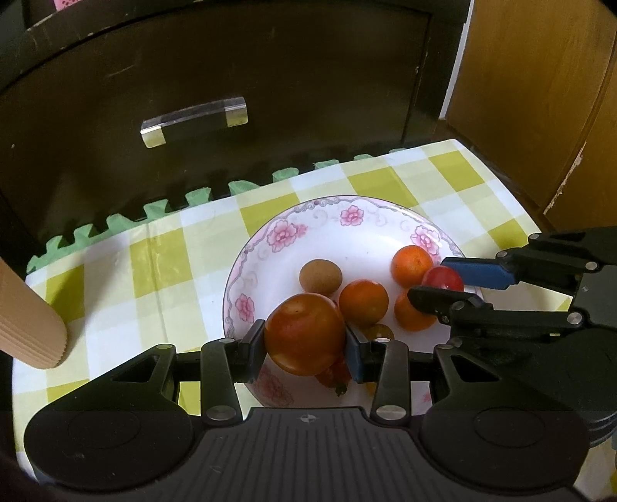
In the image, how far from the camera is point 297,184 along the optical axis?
0.913ft

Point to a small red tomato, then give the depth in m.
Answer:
(442,279), 0.165 m

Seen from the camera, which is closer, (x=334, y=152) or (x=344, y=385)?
(x=344, y=385)

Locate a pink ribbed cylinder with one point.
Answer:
(31, 321)

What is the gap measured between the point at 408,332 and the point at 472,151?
2.554 feet

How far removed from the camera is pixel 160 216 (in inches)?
9.99

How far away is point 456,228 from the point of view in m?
0.261

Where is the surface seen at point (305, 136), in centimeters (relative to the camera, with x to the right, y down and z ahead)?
(-0.2, -12.5, 27.1)

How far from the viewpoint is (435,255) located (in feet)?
0.715

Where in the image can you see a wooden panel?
(540, 97)

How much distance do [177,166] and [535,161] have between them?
763 millimetres

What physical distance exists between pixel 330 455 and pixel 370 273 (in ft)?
0.606

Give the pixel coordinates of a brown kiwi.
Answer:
[321, 276]

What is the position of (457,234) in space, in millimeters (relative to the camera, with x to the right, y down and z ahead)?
(147, -26, 257)

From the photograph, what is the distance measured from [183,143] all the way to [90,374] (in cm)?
21.4

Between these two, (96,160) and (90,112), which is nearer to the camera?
(90,112)

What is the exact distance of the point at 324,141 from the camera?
0.929ft

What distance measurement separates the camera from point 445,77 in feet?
0.812

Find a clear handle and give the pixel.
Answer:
(193,122)

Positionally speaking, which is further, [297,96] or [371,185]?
[371,185]

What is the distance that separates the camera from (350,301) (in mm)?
182

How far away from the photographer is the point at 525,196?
589 millimetres

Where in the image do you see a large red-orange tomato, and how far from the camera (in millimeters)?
(305, 334), 126 millimeters
